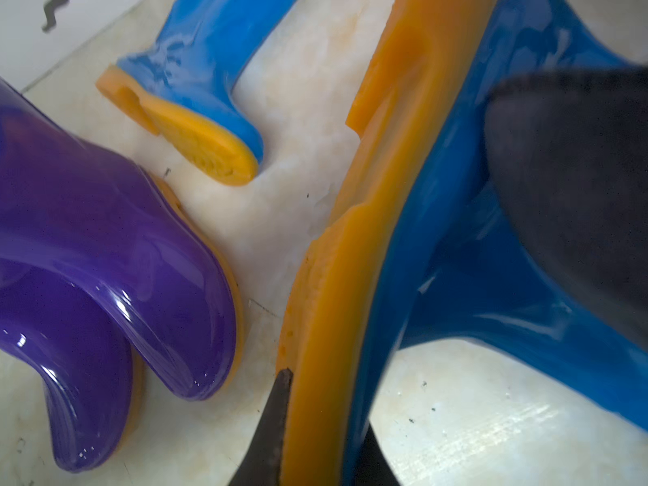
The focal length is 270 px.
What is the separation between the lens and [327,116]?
0.874 feet

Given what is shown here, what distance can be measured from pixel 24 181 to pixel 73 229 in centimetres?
3.6

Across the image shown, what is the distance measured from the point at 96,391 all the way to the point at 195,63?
29.1cm

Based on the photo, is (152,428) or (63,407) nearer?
(63,407)

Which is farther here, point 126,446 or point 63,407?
point 126,446

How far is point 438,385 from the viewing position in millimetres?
205

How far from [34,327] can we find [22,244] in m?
0.096

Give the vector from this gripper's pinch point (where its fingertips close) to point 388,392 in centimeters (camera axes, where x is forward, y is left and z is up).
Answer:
(11.4, -5.3, -5.7)

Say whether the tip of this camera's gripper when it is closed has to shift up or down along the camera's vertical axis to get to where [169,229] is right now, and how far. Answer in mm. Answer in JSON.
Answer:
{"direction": "up", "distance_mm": 59}

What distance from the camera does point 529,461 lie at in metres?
0.186

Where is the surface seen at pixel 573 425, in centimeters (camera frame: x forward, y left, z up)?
(18.5, -15.7, -10.8)

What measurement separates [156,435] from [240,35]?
382 millimetres

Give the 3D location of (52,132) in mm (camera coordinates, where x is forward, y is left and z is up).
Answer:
(185, 201, 77)

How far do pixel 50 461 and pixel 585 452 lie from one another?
44.5cm

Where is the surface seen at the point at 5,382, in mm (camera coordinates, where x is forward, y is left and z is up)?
(289, 362, -149)

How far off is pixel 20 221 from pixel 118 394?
154mm

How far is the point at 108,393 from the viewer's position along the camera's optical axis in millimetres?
219

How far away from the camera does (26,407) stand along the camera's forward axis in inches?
10.86

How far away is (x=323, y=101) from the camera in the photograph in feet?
0.891

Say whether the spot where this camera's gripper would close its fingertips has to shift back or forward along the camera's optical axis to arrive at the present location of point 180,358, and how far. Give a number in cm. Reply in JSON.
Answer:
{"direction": "forward", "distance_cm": 10.6}

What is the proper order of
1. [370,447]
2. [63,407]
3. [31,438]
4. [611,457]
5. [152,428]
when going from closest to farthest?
[370,447] < [611,457] < [63,407] < [152,428] < [31,438]

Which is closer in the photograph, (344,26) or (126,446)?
(126,446)

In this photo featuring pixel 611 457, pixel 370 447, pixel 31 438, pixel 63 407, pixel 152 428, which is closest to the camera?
pixel 370 447

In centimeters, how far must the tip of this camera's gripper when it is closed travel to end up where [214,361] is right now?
14.2

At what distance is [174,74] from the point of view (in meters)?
0.244

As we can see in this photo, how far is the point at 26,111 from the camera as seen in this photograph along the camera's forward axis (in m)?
0.168

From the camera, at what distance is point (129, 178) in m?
0.237
